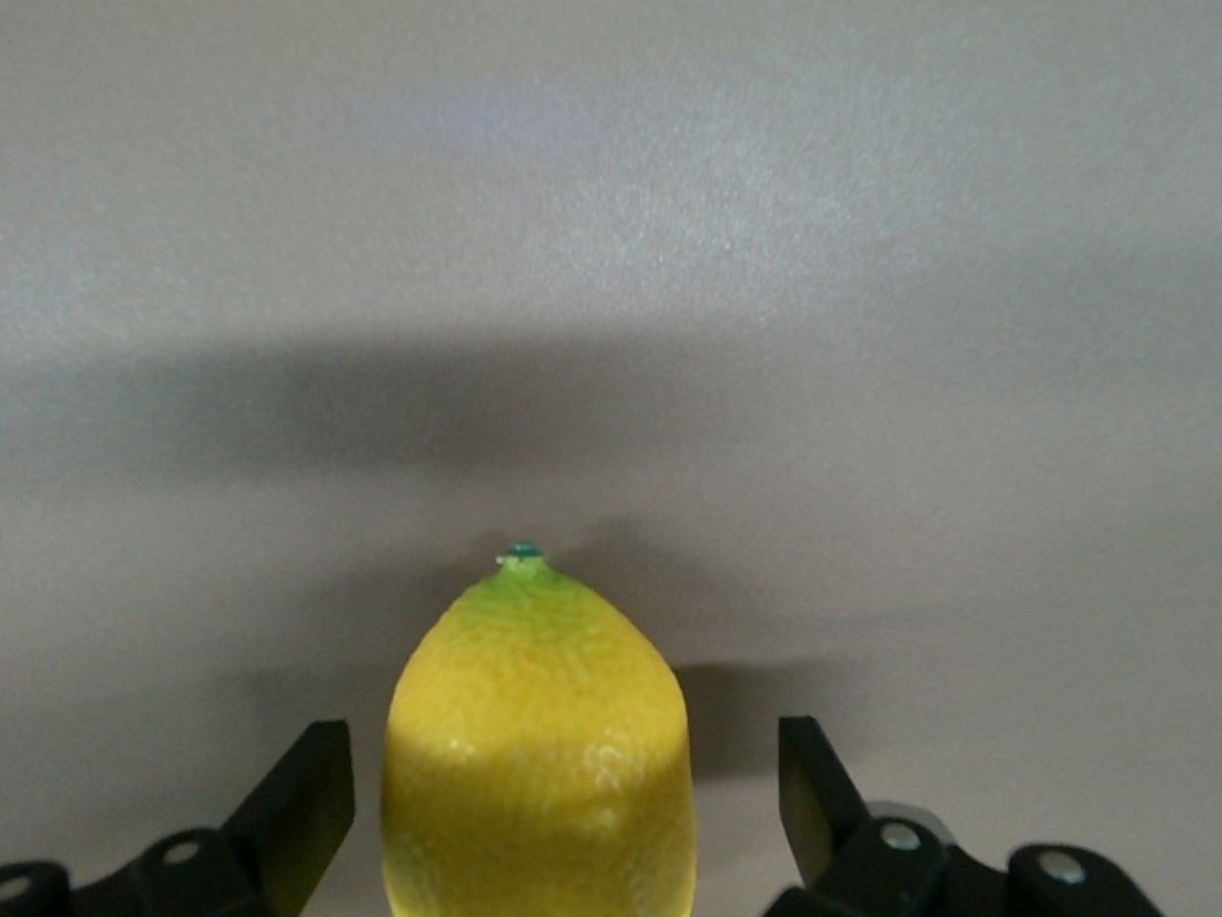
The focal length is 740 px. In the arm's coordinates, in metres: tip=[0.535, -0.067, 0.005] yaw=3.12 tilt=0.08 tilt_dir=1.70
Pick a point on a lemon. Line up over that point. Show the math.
Lemon: at (539, 746)
Where the gripper would land: (567, 730)
Gap right in the image ≈ -0.002 m
Gap up in the image ≈ 0.021 m (as if seen from straight overhead; perspective puts the point's pixel below the landing spot)
Image right, in the arm's axes = (cos(yaw), sin(yaw)) = (cos(3.12), sin(3.12)) = (-1.000, 0.022)
Image up, in the arm's axes = (-sin(yaw), cos(yaw)) = (-0.022, -1.000)
Move = gap right × image right + gap up × image up = -0.002 × (-1.000, 0.022) + 0.021 × (-0.022, -1.000) = (0.002, -0.021) m
Goal = tip + move = (0.535, -0.067) + (0.002, -0.021) = (0.537, -0.088) m
Length of the move = √(0.002² + (-0.021)²) = 0.021 m
Lined up to begin with (within 0.02 m)? 0.021 ≥ 0.02, so no
